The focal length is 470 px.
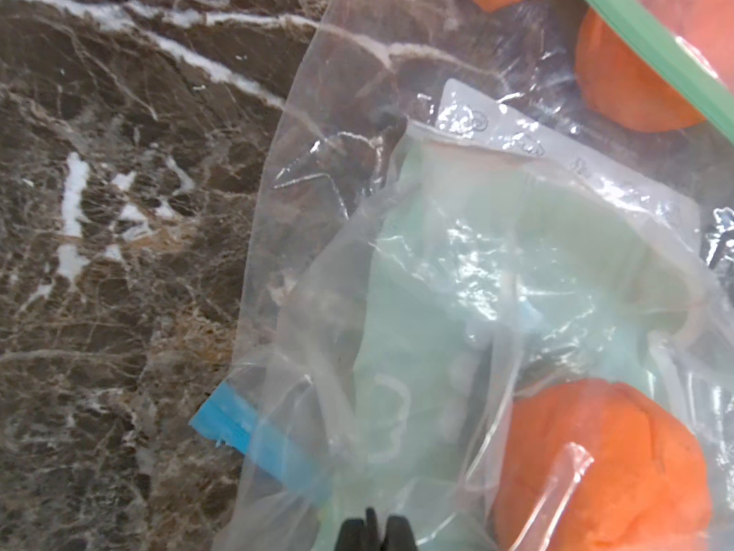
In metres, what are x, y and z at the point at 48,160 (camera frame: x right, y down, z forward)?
(-0.102, -0.034, 0.152)

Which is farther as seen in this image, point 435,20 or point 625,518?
point 435,20

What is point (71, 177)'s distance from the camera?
0.501 feet

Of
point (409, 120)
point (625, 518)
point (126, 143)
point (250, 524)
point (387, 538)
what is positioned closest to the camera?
point (387, 538)

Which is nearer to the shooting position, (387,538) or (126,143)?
(387,538)

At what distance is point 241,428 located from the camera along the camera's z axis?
148 millimetres

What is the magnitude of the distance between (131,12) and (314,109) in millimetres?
71

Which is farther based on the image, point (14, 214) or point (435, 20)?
point (435, 20)

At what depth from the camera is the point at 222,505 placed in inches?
5.70

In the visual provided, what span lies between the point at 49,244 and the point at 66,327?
25 mm

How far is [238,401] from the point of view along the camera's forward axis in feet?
0.49

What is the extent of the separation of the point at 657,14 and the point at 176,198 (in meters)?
0.17

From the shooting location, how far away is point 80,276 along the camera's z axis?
14.7cm

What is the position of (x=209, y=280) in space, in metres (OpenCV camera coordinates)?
(-0.052, 0.002, 0.157)

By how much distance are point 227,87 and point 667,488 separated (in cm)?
17.9

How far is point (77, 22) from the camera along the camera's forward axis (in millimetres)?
163

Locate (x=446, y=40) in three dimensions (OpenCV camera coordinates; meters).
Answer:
(0.035, -0.096, 0.205)

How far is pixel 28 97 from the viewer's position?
15.4 cm

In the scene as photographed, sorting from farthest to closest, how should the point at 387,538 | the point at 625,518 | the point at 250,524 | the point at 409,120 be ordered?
the point at 409,120 → the point at 250,524 → the point at 625,518 → the point at 387,538

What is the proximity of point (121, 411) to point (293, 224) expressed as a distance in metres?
0.08

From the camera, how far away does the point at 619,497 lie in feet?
0.38

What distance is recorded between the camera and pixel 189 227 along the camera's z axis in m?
0.16

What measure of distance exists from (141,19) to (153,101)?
30mm
